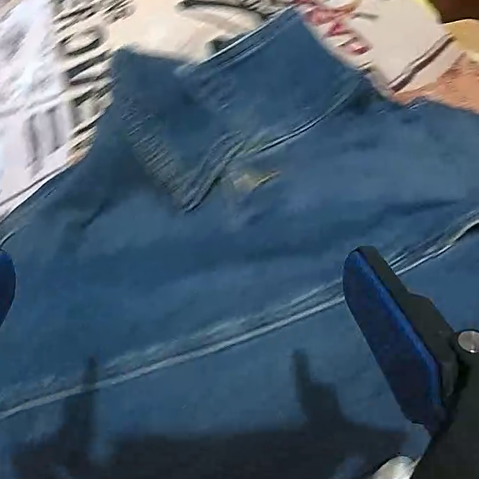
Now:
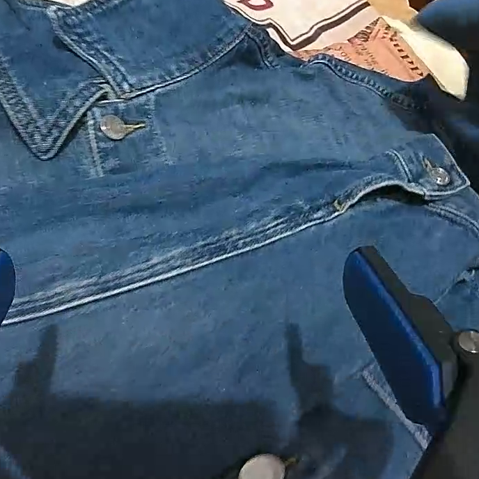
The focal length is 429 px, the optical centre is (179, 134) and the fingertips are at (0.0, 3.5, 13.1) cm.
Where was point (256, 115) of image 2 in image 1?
[370, 160]
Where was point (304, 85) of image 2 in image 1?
[409, 128]
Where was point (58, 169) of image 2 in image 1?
[201, 219]
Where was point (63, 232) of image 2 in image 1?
[212, 278]
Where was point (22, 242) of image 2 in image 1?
[175, 288]
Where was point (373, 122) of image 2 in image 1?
[470, 159]
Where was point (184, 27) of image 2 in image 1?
[303, 80]
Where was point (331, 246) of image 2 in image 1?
[441, 278]
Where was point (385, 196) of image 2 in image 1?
out of view
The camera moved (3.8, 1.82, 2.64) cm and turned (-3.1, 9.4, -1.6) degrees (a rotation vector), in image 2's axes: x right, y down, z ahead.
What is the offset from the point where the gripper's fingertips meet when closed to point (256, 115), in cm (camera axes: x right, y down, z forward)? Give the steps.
Same point in image 1: (370, 160)
Lens distortion: too large to triangulate
Estimated depth: about 28.2 cm
Right of the camera = (x - centre x) * depth / focal length = (256 - 179) * 28.2 / 429 = 5.1 cm
Down from the camera = (y - centre y) * depth / focal length = (115 - 134) * 28.2 / 429 = -1.2 cm
Offset = (right, down, depth) - fingertips = (5.1, -1.2, 28.2) - (0.0, 3.5, 13.1) = (5.1, -4.7, 15.1) cm
Between the fingers? no
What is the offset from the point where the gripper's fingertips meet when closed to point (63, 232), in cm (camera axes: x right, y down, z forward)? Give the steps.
Same point in image 1: (212, 278)
Lens distortion: too large to triangulate
Estimated depth: about 21.2 cm
Right of the camera: about -6.0 cm
Down from the camera: about 5.1 cm
Offset = (right, down, depth) - fingertips = (-6.0, 5.1, 21.2) - (0.0, 3.5, 13.1) = (-6.0, 1.6, 8.1) cm
Between the fingers? no
